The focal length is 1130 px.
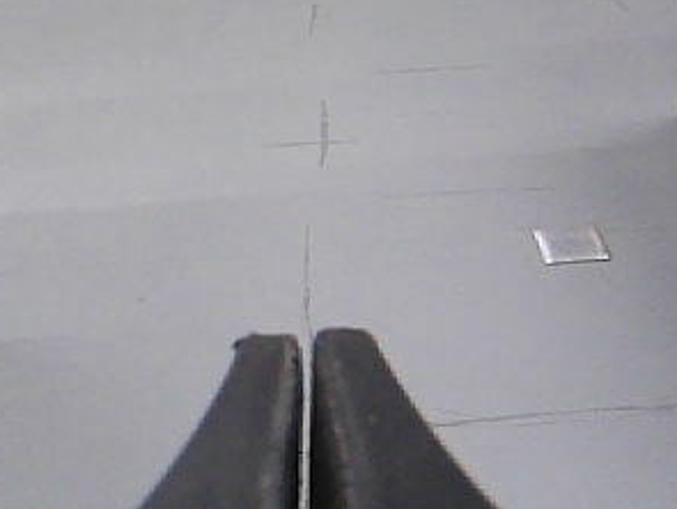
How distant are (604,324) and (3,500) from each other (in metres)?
0.941

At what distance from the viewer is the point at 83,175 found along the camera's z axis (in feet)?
8.133

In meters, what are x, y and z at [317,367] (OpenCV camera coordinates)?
(-0.002, 0.011, 0.111)

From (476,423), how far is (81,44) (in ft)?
6.746

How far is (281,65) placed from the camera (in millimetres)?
2989

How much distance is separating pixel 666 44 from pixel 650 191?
82.8 centimetres

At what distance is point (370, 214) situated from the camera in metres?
2.226

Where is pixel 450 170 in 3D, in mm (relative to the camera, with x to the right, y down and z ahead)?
(231, -174, 2358)

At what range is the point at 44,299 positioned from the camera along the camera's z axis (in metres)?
2.029

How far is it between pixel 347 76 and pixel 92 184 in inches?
30.62

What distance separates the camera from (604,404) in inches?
65.94

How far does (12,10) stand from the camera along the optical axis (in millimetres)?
3634

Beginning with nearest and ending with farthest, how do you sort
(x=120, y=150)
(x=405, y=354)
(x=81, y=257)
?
(x=405, y=354), (x=81, y=257), (x=120, y=150)

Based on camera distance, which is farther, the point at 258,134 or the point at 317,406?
the point at 258,134

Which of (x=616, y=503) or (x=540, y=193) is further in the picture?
(x=540, y=193)

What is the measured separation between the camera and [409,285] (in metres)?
1.984

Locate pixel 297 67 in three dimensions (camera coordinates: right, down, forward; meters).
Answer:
(-0.110, -0.493, 2.962)

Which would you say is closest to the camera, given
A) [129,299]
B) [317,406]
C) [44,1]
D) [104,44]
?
[317,406]

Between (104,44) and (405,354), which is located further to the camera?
(104,44)

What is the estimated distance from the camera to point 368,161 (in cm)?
243.1

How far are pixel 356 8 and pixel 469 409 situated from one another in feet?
6.368

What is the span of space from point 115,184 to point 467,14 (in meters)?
1.299

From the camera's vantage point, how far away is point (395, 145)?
2491 millimetres
